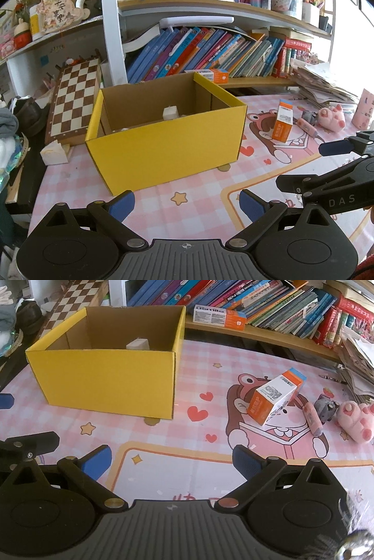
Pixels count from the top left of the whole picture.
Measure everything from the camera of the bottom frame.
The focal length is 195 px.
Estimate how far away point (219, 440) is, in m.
0.278
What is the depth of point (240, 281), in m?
0.440
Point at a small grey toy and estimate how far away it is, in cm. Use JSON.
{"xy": [327, 407], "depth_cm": 27.8}
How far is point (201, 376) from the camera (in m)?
0.391
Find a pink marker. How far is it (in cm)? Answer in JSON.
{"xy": [313, 418], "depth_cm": 28.3}
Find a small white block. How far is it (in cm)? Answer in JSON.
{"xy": [137, 344], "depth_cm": 36.3}
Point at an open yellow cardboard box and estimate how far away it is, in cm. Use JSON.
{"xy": [104, 378], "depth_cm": 25.6}
